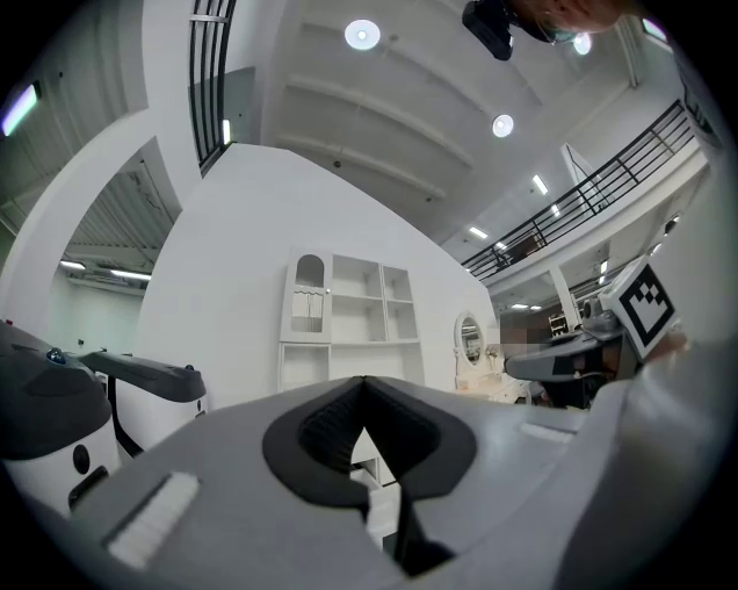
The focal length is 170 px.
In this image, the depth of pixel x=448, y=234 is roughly 18.4 feet.
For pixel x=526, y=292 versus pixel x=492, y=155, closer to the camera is pixel x=492, y=155.
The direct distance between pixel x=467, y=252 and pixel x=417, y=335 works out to 17.8 feet.
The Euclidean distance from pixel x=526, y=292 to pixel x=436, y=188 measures 14.4 feet.
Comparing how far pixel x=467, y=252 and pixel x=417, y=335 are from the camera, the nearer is pixel x=417, y=335.
